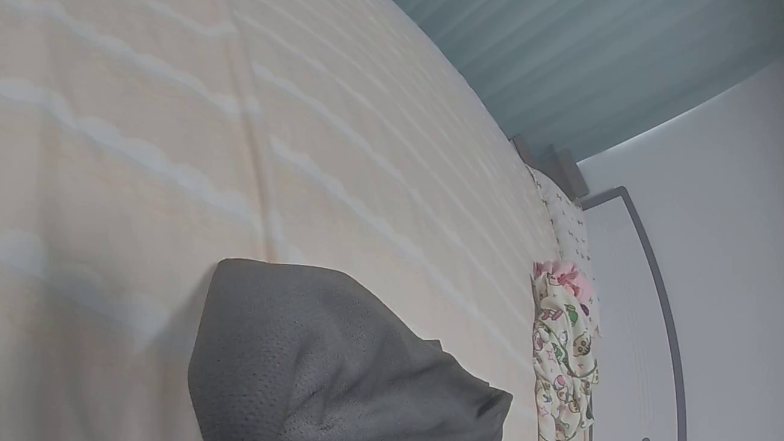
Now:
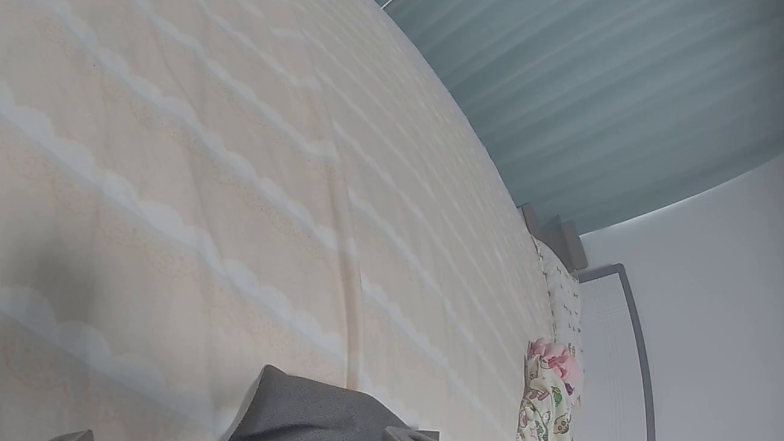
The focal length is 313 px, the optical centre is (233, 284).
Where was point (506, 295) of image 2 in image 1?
[499, 208]
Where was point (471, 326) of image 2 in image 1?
[454, 226]
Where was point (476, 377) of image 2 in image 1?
[469, 282]
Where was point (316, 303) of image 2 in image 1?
[207, 161]
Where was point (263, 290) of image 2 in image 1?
[129, 144]
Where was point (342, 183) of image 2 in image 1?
[248, 58]
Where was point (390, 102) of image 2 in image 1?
[327, 10]
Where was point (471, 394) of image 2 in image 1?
[465, 299]
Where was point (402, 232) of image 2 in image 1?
[340, 113]
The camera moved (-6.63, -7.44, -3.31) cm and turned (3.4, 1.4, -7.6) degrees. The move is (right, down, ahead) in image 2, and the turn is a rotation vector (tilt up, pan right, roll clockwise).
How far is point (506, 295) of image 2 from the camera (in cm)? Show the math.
Match in image 1: (499, 208)
Lens distortion: too large to triangulate
Depth by eye: about 54.6 cm
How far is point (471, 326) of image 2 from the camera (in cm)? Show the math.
Match in image 1: (454, 226)
Lens distortion: too large to triangulate
Depth by eye: about 36.9 cm
